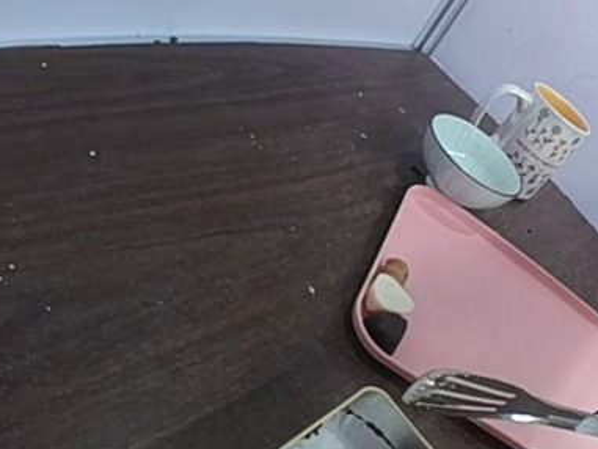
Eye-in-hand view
the spot at pixel (245, 388)-the spot at pixel (570, 336) closer to camera: the spot at pixel (245, 388)
the spot at pixel (116, 62) behind the spot at pixel (124, 258) (depth): 12.5 centimeters
the spot at pixel (393, 437) observed depth: 26.6 centimeters
sensor-to-spot at pixel (551, 151) distance: 54.5 centimeters
3D dist the spot at pixel (116, 62) to the spot at pixel (245, 388): 30.4 centimeters
